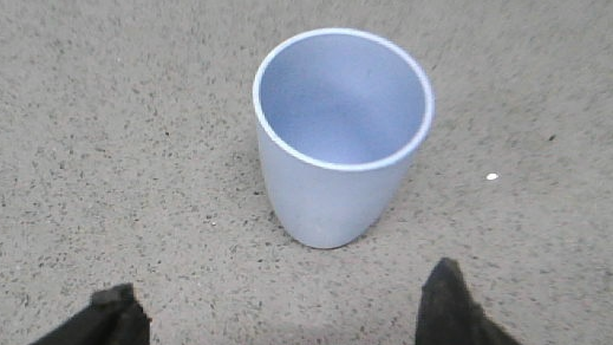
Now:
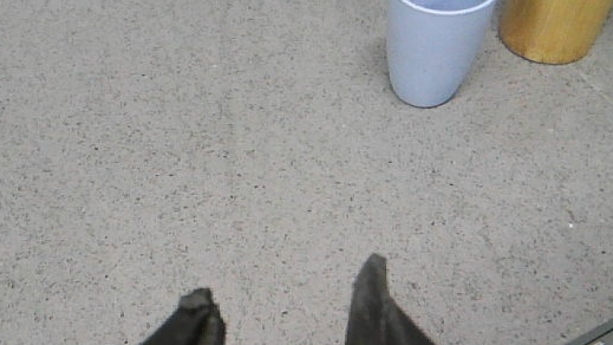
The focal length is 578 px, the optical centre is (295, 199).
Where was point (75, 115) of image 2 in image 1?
[148, 79]
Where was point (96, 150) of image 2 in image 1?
[167, 135]
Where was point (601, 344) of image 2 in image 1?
out of view
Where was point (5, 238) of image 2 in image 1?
[31, 230]
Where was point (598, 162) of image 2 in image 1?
out of view
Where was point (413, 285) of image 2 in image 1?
out of view
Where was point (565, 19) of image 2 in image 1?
out of view
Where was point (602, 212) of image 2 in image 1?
out of view
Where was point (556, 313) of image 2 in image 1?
out of view
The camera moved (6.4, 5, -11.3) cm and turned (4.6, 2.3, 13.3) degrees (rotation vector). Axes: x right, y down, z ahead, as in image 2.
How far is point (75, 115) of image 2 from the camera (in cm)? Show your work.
Match in image 1: (148, 79)
Lens distortion: small
Corrected for the turn = (148, 79) rotated by (-4.6, -2.3, -13.3) degrees = (107, 165)
Parallax in y = 165 − 115 = 50 px
Pixels from centre = 165 − 199 = -34 px
Depth = (focal length × move down − pixels from centre × move ahead) ÷ parallax = (578 × 5 − (-34) × (-11.3)) ÷ 50 = (2890 − 384.2) ÷ 50 = 2505.8 ÷ 50 = 50.1 cm
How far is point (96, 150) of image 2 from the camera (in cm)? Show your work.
Match in image 1: (167, 135)
Lens distortion: small
Corrected for the turn = (167, 135) rotated by (-4.6, -2.3, -13.3) degrees = (137, 215)
Parallax in y = 215 − 150 = 65 px
Pixels from centre = 215 − 199 = 16 px
Depth = (focal length × move down − pixels from centre × move ahead) ÷ parallax = (578 × 5 − 16 × (-11.3)) ÷ 65 = (2890 − (-180.8)) ÷ 65 = 3070.8 ÷ 65 = 47.2 cm
